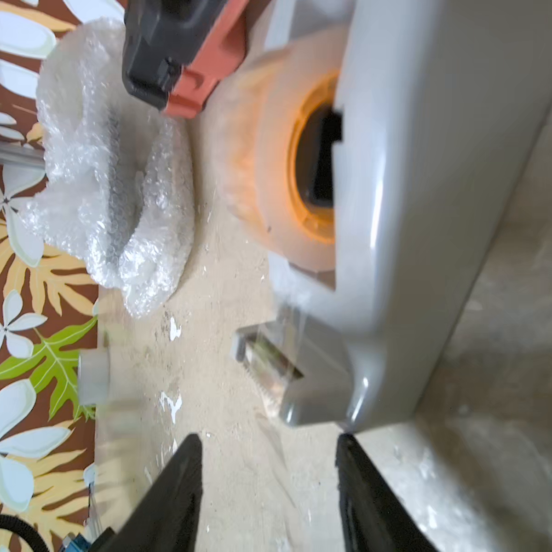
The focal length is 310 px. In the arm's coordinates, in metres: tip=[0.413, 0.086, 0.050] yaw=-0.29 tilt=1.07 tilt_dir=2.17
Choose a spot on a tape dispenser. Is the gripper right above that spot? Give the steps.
Tape dispenser: pixel (423, 192)
Spot straight below the gripper: (354, 426)
Error right in the image ≈ 0.050 m
Error up in the image ≈ 0.062 m
Image right, in the arm's axes = (cos(yaw), sin(yaw)) = (cos(-0.29), sin(-0.29)) = (0.958, -0.286)
Image up, in the arm's axes = (-sin(yaw), cos(yaw)) = (0.286, 0.958)
Move = error right * image right + error up * image up = 0.050 * (0.958, -0.286) + 0.062 * (0.286, 0.958) = (0.066, 0.045) m
New position = tip + move = (0.413, 0.086) + (0.066, 0.045) = (0.479, 0.131) m
Length of the move = sqrt(0.066^2 + 0.045^2) = 0.080 m
Lined up (within 0.02 m)? 0.080 >= 0.02, so no
